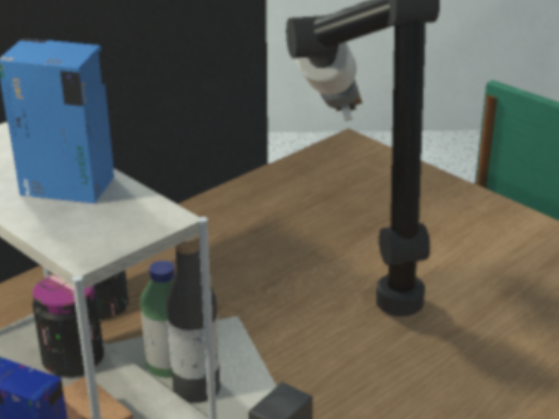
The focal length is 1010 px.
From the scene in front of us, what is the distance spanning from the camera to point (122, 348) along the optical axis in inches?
53.93

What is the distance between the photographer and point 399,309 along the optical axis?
4.644 ft

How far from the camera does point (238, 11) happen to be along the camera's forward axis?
1960mm

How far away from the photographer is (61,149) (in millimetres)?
1077

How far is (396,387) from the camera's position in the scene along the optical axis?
4.254 ft

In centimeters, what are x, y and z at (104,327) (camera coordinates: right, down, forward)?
(-23.8, 16.2, 141.1)

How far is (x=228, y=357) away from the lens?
4.433 feet

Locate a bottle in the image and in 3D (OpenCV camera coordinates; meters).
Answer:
(189, 326), at (-0.106, 0.138, 1.211)

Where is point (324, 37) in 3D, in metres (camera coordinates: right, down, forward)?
(0.059, -0.220, 1.311)

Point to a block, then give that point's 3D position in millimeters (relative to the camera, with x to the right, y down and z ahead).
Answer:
(280, 416), at (1, 243, 1185)

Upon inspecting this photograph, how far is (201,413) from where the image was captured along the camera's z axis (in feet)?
4.049

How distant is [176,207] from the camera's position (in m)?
1.098

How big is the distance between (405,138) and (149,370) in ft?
1.468
